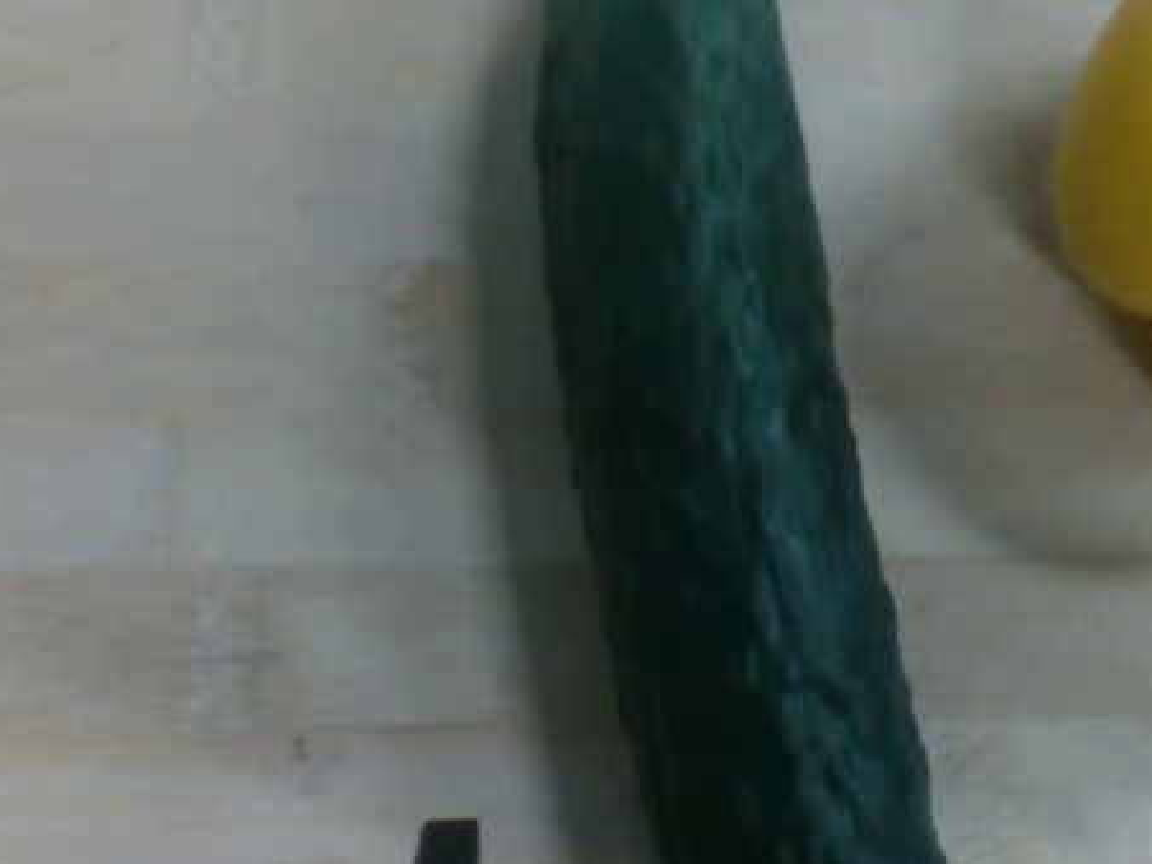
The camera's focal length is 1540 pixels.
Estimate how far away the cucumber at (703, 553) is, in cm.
20.3
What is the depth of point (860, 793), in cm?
19.2
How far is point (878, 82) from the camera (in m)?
0.247
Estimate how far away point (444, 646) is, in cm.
22.9
